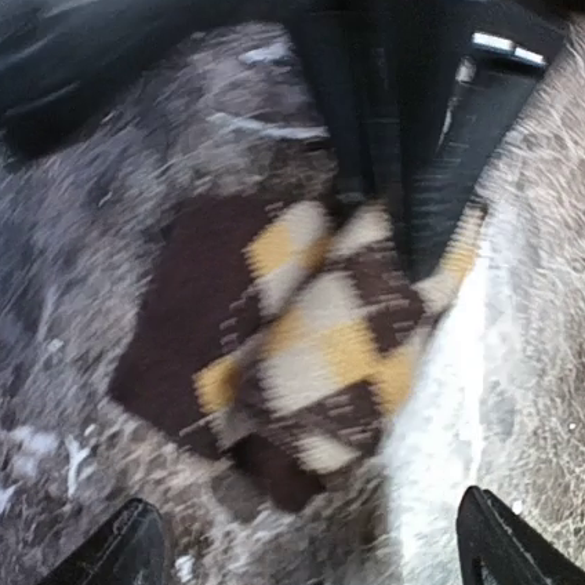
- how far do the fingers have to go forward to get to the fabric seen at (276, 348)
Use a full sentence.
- The forward distance from the fingertips along the tool axis to the fabric seen at (276, 348) is 30 millimeters.
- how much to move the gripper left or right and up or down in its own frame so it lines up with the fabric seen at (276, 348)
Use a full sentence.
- The sideways and vertical offset from the gripper's axis to the fabric seen at (276, 348) is 8 millimeters left and 24 millimeters up.
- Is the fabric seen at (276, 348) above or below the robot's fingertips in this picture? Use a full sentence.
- In the picture, the fabric seen at (276, 348) is above the robot's fingertips.
